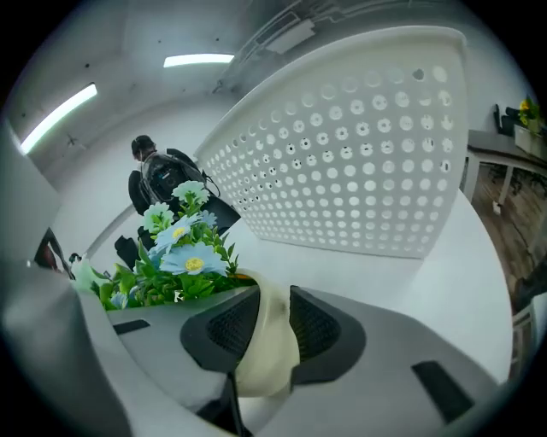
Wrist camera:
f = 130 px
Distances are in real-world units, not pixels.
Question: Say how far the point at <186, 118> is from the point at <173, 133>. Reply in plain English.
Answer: The Euclidean distance from the point at <186, 118> to the point at <173, 133> measures 0.48 metres.

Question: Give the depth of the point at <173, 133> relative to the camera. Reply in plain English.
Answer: Looking through the camera, the point at <173, 133> is about 2.01 metres away.

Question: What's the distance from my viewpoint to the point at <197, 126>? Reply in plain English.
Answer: The distance between the lens and the point at <197, 126> is 2.30 metres.

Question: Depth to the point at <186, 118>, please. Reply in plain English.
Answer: In this image, the depth of the point at <186, 118> is roughly 2.09 metres.

